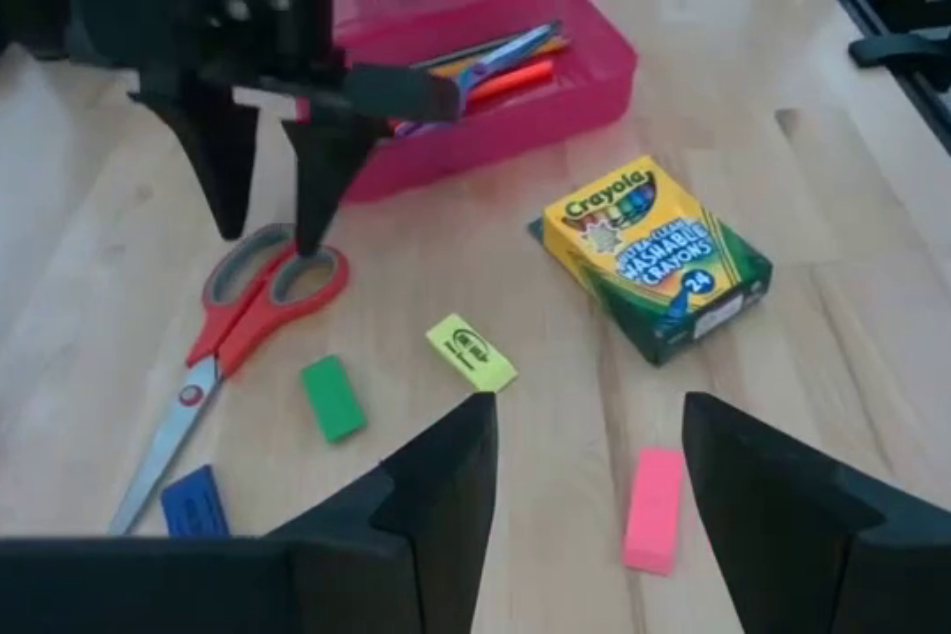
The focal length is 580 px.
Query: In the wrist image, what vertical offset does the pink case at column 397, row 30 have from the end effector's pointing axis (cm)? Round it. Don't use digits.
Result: up eleven centimetres
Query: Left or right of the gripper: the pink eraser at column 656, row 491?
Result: right
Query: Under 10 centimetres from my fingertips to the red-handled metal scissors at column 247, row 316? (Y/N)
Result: N
